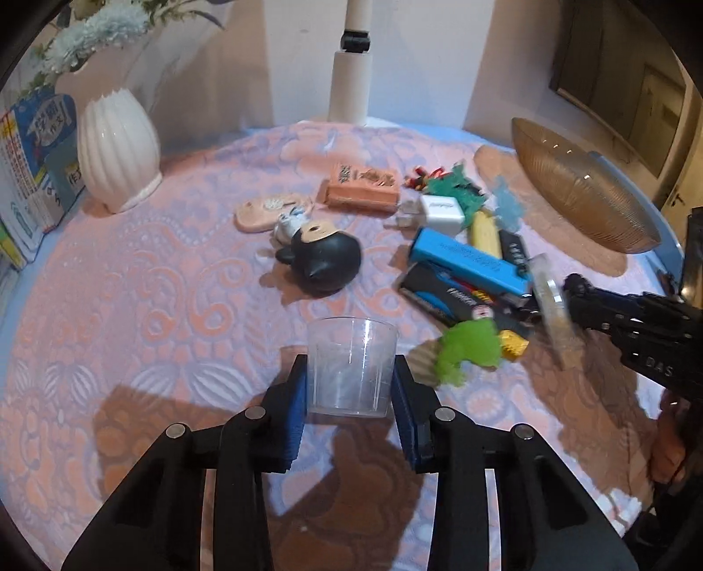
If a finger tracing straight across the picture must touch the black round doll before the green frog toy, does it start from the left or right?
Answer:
Left
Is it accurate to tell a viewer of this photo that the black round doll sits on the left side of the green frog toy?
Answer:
Yes
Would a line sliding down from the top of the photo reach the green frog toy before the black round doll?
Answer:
No
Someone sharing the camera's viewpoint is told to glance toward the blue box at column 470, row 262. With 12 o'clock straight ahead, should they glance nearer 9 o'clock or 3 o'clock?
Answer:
3 o'clock
